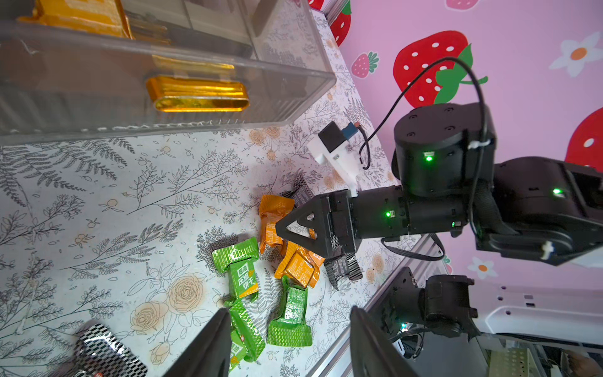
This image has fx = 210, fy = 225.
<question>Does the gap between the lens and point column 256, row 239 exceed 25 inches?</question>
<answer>Nope</answer>
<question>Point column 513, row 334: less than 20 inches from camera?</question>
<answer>Yep</answer>
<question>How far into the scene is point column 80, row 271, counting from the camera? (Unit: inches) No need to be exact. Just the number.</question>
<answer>8</answer>
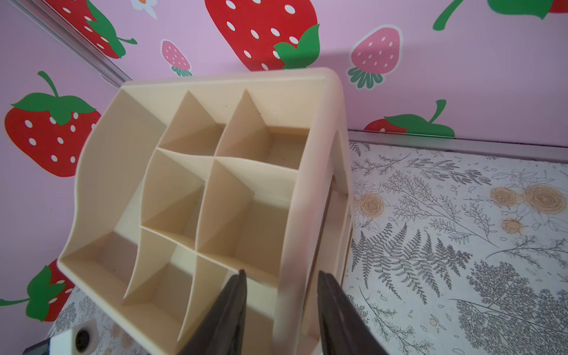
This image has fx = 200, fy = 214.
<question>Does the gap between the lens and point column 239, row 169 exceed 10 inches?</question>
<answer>Nope</answer>
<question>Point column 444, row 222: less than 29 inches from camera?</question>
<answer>Yep</answer>
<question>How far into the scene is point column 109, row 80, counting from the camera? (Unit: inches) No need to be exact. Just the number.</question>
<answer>21</answer>
